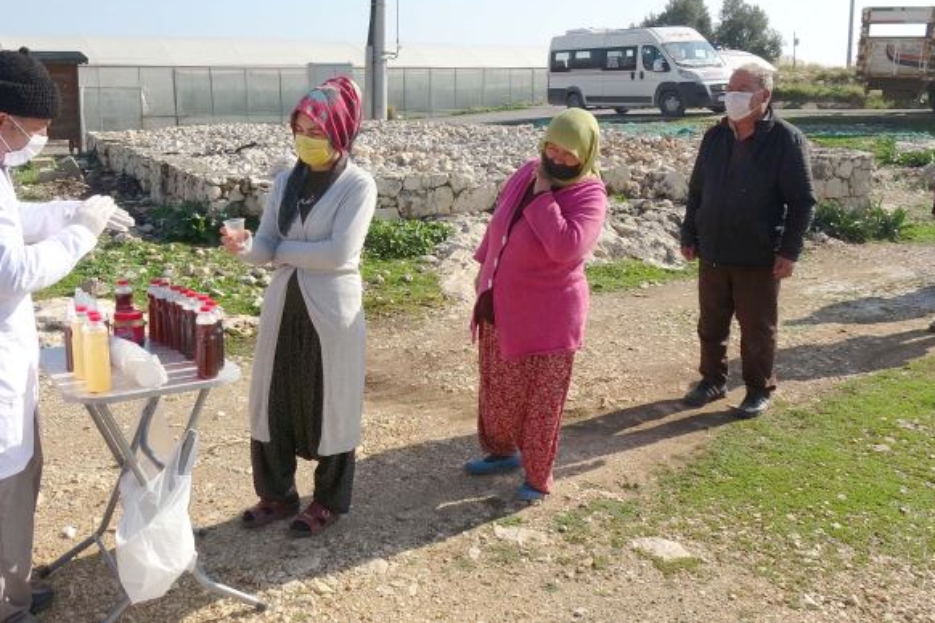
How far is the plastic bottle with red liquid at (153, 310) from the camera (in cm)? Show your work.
Edges: (154, 278), (154, 343)
Actual size ≈ 22.5 cm
Size in pixels = 343 - 278 = 65 px
Focal length ≈ 930 px
Depth = focal length × actual size / size in pixels = 930 × 22.5 / 65 = 321.9 cm
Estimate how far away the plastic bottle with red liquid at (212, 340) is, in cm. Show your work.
Edges: (210, 301), (210, 379)
Actual size ≈ 24.1 cm
Size in pixels = 379 - 301 = 78 px
Depth = focal length × actual size / size in pixels = 930 × 24.1 / 78 = 287.3 cm
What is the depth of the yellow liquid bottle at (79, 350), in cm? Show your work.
Edges: (79, 310), (78, 382)
Actual size ≈ 21.5 cm
Size in pixels = √((79 - 78)² + (382 - 310)²) = 72 px
Depth = focal length × actual size / size in pixels = 930 × 21.5 / 72 = 277.7 cm
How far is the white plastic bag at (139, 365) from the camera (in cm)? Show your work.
Edges: (110, 346), (168, 379)
Actual size ≈ 20.1 cm
Size in pixels = √((168 - 110)² + (379 - 346)²) = 67 px
Depth = focal length × actual size / size in pixels = 930 × 20.1 / 67 = 279.0 cm
